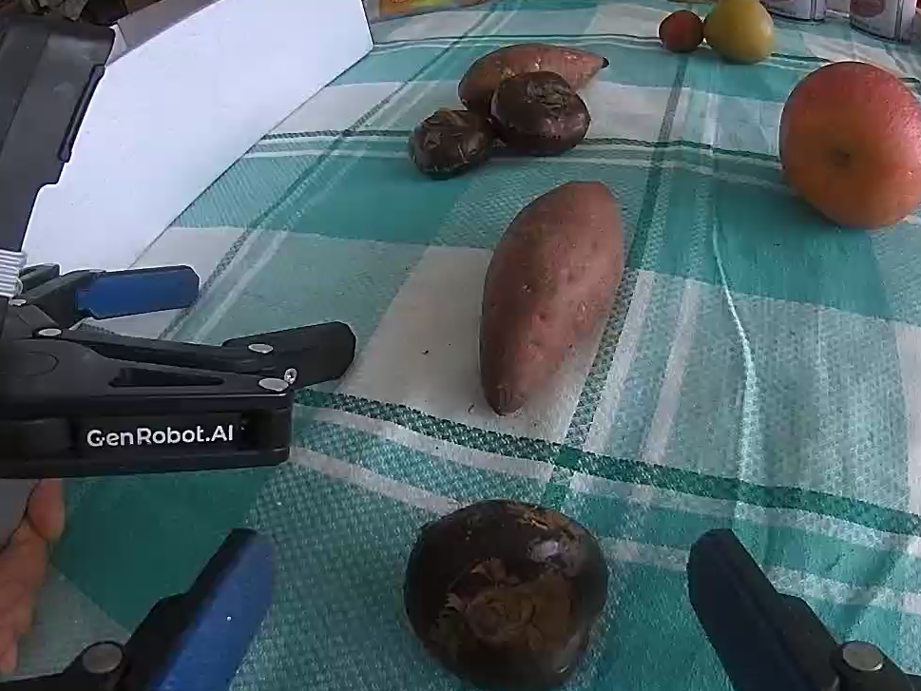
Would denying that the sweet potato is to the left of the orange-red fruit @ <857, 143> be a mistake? Yes
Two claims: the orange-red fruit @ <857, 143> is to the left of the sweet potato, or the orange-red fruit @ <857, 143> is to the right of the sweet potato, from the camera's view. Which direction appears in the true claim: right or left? Right
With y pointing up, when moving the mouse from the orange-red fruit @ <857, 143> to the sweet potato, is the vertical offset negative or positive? Negative
